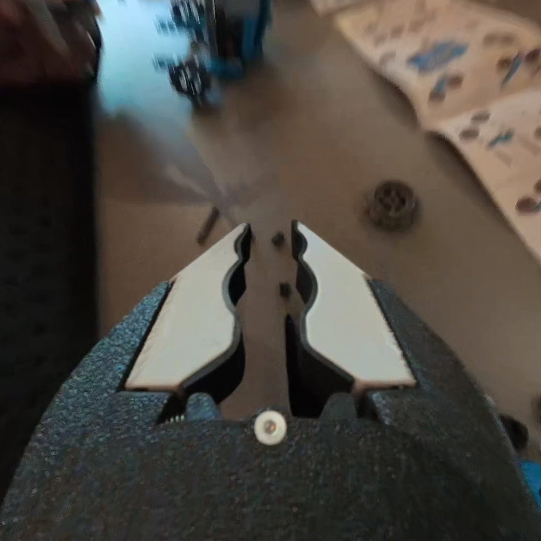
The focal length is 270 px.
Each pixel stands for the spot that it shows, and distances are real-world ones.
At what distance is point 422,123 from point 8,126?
38.8cm

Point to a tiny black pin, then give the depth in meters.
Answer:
(277, 238), 0.207 meters

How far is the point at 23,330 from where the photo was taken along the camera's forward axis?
7.38 inches

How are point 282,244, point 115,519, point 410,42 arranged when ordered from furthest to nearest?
point 410,42
point 282,244
point 115,519

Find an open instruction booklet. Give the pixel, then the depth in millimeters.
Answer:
[476,104], 225 millimeters

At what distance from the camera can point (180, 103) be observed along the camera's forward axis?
0.274m

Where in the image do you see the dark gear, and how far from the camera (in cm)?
(390, 206), 19.7 cm

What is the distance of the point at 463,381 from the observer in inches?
2.54

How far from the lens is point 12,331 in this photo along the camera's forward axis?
18.8 cm

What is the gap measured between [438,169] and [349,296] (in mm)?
190

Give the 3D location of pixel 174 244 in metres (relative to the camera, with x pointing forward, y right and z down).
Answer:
(0.220, -0.077, -0.022)

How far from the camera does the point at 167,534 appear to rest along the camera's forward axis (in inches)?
1.67

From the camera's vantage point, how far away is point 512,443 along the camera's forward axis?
150 mm

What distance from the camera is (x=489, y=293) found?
179 mm

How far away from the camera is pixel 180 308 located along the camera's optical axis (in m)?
0.084

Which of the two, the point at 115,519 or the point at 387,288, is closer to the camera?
the point at 115,519

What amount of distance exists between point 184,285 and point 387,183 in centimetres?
17.3

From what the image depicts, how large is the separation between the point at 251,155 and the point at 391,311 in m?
0.205

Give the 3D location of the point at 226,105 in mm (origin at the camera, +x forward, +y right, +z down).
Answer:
(266, -45, -167)

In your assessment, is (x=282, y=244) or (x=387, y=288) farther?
(x=282, y=244)
